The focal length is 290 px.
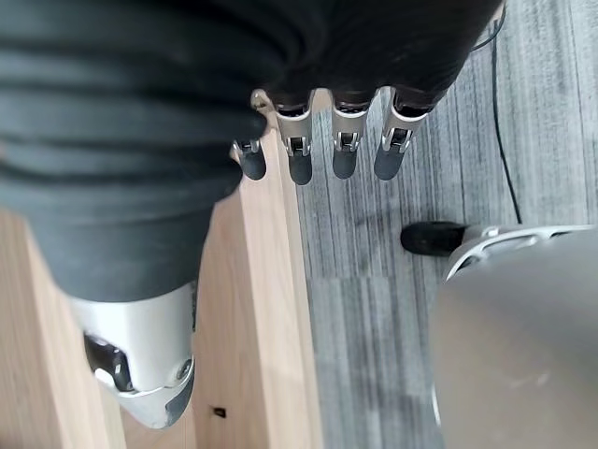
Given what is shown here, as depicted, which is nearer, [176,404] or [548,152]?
[176,404]

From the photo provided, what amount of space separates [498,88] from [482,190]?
167 mm

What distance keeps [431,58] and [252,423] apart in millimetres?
780

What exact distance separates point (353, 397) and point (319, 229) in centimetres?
37.2

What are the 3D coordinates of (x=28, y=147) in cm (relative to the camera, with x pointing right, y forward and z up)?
(-3.1, 3.6, 1.1)

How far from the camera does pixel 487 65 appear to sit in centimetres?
48.7

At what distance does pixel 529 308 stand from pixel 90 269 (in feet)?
0.569

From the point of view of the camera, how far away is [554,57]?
448 mm

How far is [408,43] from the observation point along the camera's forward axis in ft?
0.212

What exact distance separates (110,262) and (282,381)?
26.60 inches

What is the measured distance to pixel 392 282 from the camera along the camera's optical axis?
0.587 metres

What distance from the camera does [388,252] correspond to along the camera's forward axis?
1.924ft

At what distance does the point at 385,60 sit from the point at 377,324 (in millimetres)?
605

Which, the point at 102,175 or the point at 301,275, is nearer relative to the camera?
the point at 102,175

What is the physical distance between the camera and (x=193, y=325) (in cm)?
6.5

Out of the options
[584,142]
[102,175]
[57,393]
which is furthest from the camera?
[584,142]

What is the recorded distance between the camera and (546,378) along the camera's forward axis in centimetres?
11.2

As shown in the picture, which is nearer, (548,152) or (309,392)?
(548,152)

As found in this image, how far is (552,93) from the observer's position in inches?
17.87

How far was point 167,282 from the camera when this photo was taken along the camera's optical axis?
0.050 meters

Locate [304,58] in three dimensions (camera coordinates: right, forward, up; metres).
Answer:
(0.004, 0.065, 0.040)

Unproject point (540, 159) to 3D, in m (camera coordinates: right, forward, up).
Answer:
(0.409, 0.467, 0.127)

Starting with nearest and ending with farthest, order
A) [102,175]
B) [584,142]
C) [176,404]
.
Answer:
[102,175], [176,404], [584,142]
